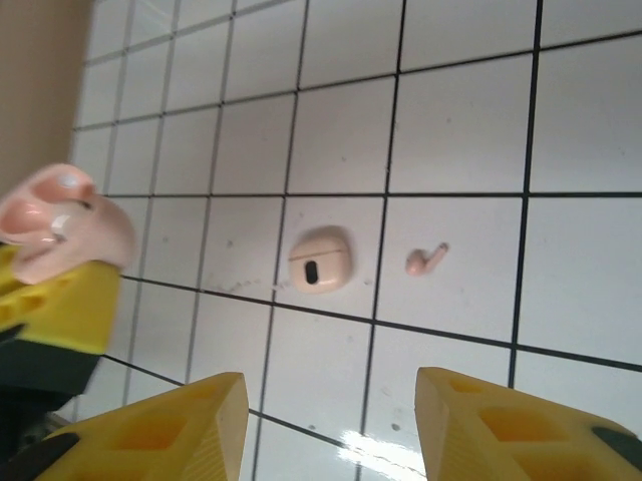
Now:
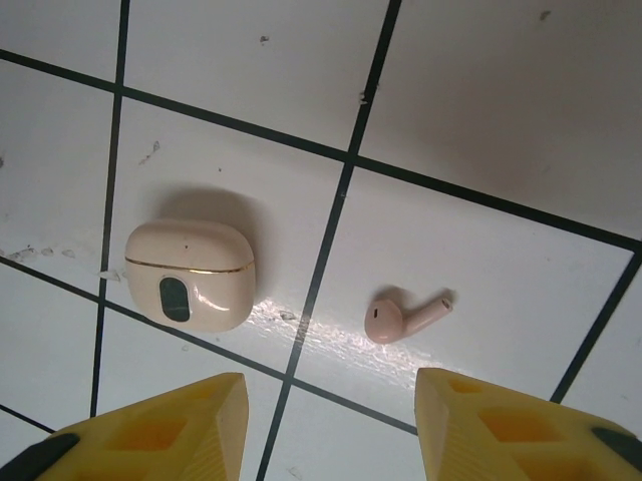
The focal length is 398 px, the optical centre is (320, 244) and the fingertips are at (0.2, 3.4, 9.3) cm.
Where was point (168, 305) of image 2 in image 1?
[308, 276]
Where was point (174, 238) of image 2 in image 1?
[310, 243]
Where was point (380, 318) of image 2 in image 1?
[413, 264]
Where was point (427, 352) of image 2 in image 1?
[442, 280]
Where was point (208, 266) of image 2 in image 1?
[325, 249]
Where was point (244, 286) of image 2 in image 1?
[343, 261]
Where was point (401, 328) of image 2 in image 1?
[424, 267]
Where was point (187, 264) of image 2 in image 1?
[316, 251]
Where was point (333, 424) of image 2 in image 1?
[403, 345]
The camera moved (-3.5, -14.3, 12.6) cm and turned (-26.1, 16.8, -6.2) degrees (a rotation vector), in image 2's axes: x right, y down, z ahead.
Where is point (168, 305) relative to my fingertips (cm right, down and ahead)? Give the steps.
In image 1: (308, 276)
Lens distortion: small
Corrected for the turn = (308, 276) rotated by (26.1, -16.8, 6.2) degrees = (186, 74)
Shift in y = 74 - 305 = -231 px
Pixels from centre = 74 - 244 = -170 px
Depth = (focal length * move down - pixels from centre * move ahead) / shift = (398 * (-14.3) - (-170) * 12.6) / (-231) = (-5691.4 - (-2142)) / (-231) = -3549.4 / (-231) = 15.4 cm
Right of the camera = (x - centre x) * depth / focal length = (168 - 320) * 15.4 / 398 = -5.9 cm
Down from the camera = (y - centre y) * depth / focal length = (305 - 244) * 15.4 / 398 = 2.4 cm
Offset = (right, down, depth) - fingertips = (-5.9, 2.4, 15.4) - (0.2, 3.4, 9.3) = (-6.1, -1.0, 6.1) cm
Is that point where the fingertips would close? no
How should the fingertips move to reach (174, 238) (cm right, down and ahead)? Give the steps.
In image 1: (310, 243)
Lens distortion: small
Corrected for the turn = (310, 243) rotated by (26.1, -16.8, 6.2) degrees = (190, 32)
Shift in y = 32 - 238 = -206 px
Pixels from centre = 32 - 244 = -212 px
Depth = (focal length * move down - pixels from centre * move ahead) / shift = (398 * (-14.3) - (-212) * 12.6) / (-206) = (-5691.4 - (-2671.2)) / (-206) = -3020.2 / (-206) = 14.7 cm
Right of the camera = (x - centre x) * depth / focal length = (174 - 320) * 14.7 / 398 = -5.4 cm
Down from the camera = (y - centre y) * depth / focal length = (238 - 244) * 14.7 / 398 = -0.2 cm
Offset = (right, down, depth) - fingertips = (-5.4, -0.2, 14.7) - (0.2, 3.4, 9.3) = (-5.6, -3.6, 5.4) cm
Is that point where the fingertips would close? no
